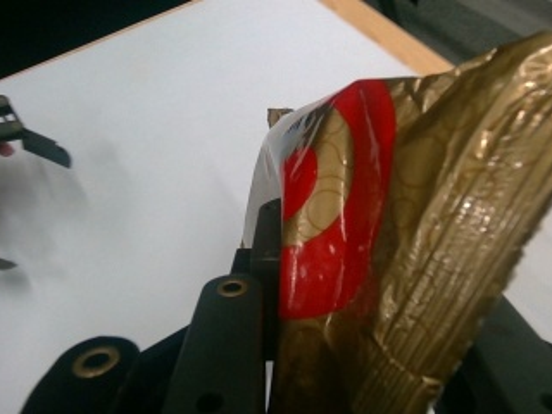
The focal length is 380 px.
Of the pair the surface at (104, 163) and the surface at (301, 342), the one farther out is the surface at (104, 163).
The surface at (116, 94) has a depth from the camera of 43.1 cm.
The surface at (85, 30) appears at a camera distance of 55.7 cm.
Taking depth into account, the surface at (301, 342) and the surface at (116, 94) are 43.1 cm apart.
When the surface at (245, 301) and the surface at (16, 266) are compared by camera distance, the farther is the surface at (16, 266).
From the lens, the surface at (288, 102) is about 39.9 cm away.
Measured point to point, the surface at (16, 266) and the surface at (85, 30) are 38.6 cm apart.
